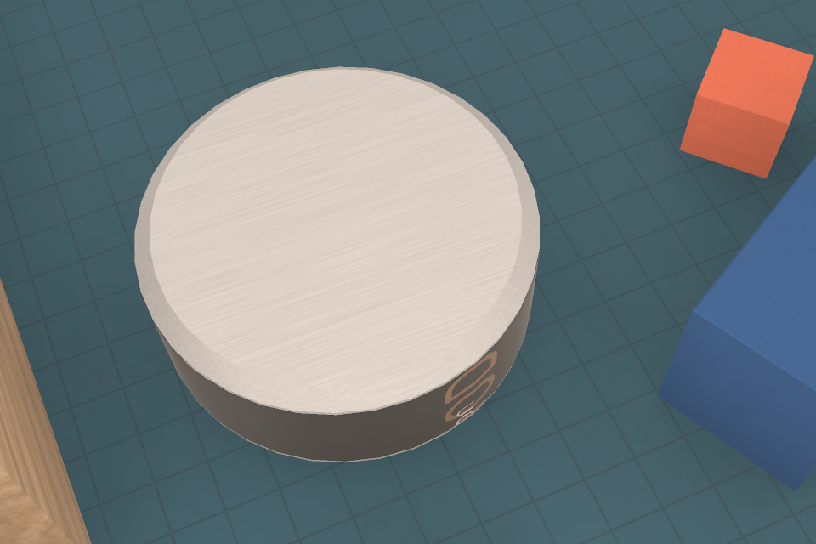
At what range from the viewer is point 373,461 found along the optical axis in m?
0.247

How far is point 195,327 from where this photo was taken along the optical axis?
8.86 inches

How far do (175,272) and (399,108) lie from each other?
61 millimetres

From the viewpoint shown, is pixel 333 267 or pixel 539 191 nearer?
pixel 333 267

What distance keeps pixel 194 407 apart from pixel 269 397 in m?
0.040

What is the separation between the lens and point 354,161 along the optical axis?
9.61 inches

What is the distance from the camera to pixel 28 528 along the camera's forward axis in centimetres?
19.7

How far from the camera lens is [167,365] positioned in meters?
0.260

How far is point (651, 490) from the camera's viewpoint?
24.3cm

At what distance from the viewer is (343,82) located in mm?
255

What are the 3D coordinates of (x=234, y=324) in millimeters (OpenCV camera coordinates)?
(-34, 10, 225)

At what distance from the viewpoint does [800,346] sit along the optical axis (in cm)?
21.3

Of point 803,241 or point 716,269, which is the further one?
point 716,269

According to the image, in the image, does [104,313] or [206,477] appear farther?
[104,313]

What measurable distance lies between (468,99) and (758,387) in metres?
0.112

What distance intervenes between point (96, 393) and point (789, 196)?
0.154m

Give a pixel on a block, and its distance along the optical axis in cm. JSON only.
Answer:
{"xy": [745, 103], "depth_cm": 26.5}

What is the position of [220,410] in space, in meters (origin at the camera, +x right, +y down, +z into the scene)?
(-0.039, 0.029, 0.238)
